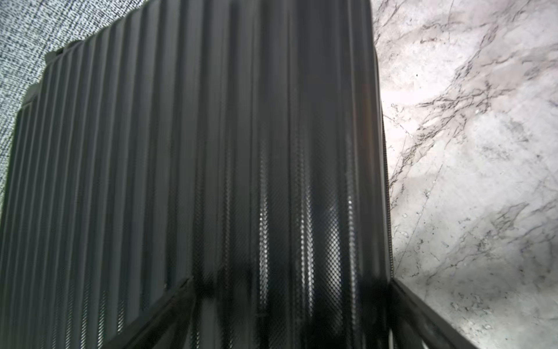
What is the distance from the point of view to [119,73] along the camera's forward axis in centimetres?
14.4

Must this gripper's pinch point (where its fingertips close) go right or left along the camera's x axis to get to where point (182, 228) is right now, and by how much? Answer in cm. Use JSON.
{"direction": "left", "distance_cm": 5.7}

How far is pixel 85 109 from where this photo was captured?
155 mm

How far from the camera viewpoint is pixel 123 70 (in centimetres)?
14.3

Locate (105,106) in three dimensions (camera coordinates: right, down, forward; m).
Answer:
(-0.133, -0.048, 0.146)

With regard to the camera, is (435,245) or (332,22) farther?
(435,245)

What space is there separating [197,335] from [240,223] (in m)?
0.057

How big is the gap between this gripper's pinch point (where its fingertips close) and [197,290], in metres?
0.045

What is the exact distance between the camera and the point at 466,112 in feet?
0.760

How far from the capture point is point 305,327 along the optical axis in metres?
0.080

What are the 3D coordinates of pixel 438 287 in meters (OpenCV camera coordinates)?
(0.184, 0.123, 0.230)

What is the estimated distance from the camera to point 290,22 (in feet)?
0.300

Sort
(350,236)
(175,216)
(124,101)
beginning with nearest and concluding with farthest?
1. (350,236)
2. (175,216)
3. (124,101)

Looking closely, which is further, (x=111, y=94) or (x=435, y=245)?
(x=435, y=245)

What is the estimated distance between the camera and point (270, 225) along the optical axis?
8.9cm

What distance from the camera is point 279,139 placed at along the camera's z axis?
9.0 cm

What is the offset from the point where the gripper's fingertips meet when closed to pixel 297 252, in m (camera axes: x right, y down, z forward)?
(0.006, -0.020, -0.012)

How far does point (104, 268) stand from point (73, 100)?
136 millimetres

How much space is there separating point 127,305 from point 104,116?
12.4 cm

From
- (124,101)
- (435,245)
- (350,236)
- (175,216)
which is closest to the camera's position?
(350,236)

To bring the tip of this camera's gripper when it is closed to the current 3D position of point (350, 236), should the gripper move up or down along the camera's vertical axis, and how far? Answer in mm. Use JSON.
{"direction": "up", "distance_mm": 27}

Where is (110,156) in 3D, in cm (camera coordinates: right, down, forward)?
(-12.3, -1.3, 13.8)

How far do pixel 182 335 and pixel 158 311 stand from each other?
1.8cm

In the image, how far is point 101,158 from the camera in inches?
5.56

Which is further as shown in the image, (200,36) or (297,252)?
(200,36)

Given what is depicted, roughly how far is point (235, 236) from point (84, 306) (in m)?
0.129

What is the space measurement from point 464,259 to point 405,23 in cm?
28.6
